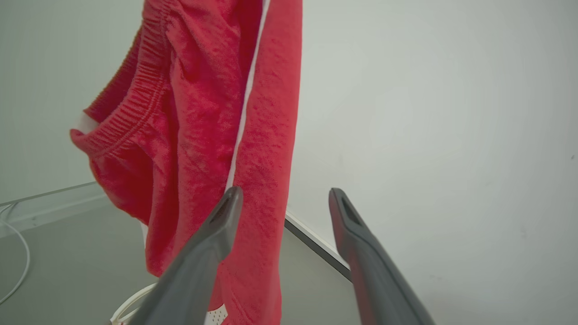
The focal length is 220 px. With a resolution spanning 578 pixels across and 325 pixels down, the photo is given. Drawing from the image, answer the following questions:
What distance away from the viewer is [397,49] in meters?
0.51

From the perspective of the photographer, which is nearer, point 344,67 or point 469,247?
point 469,247

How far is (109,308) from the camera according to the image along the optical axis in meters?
0.54

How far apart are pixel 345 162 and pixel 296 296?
17.37 inches

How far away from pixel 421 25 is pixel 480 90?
191mm

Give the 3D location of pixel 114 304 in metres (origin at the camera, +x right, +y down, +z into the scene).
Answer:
(-0.449, 0.324, 0.550)

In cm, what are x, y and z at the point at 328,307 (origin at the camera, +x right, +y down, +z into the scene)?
(12.6, 38.8, 66.0)

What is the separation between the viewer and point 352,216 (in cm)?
9.0

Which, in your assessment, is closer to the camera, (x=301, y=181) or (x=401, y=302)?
(x=401, y=302)

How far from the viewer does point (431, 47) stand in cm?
46.6

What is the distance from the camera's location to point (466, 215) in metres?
0.49

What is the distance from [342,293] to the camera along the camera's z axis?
2.324 ft

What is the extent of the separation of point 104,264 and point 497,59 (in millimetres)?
1075

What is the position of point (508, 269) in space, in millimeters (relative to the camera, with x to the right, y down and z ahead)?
(483, 198, 452)

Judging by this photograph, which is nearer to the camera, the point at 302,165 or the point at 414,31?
the point at 414,31

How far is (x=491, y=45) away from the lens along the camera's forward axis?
39.7cm

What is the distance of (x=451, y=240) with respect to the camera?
1.714ft

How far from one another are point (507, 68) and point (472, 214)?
30.2 centimetres

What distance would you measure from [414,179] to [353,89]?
29.2 cm

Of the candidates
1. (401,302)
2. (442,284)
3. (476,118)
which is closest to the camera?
(401,302)

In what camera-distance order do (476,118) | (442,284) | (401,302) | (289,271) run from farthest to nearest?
(289,271) → (442,284) → (476,118) → (401,302)

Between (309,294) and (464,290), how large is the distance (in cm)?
41.5

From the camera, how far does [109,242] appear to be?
2.253 feet
